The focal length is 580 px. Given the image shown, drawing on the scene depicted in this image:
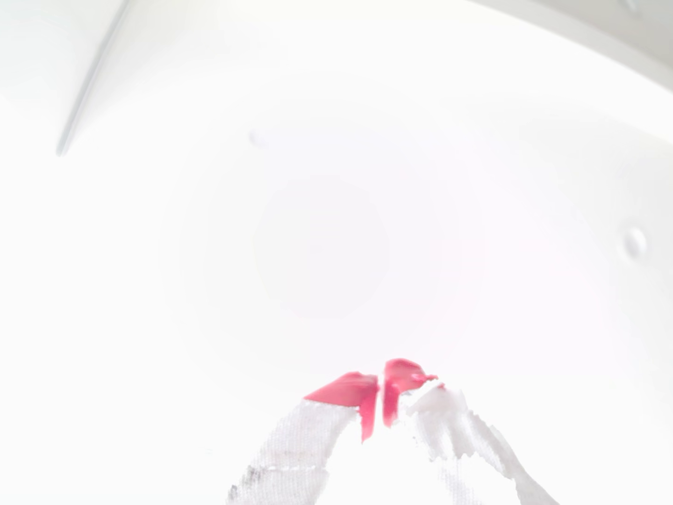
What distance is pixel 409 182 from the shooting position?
8.71 inches

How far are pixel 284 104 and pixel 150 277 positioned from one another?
84 millimetres

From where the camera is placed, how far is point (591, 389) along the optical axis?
22.2cm

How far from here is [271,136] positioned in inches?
8.50

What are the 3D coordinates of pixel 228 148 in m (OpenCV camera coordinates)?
(-0.041, -0.040, 0.214)

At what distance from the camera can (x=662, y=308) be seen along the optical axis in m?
0.23

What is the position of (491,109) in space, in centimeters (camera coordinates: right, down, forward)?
(6.4, -6.0, 22.7)

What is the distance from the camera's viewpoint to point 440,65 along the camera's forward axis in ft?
0.73

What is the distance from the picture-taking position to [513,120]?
0.23 m

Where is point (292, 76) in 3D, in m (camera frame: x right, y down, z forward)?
(-0.017, -0.070, 0.219)

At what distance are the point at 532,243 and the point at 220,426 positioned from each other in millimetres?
143

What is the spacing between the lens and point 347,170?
21.9 cm

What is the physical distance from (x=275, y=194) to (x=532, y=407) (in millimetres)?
134

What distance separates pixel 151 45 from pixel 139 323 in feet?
0.36

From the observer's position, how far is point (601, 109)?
232 mm

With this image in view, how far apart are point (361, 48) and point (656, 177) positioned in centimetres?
14.8

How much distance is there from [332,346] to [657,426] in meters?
0.16

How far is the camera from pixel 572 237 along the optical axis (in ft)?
0.74
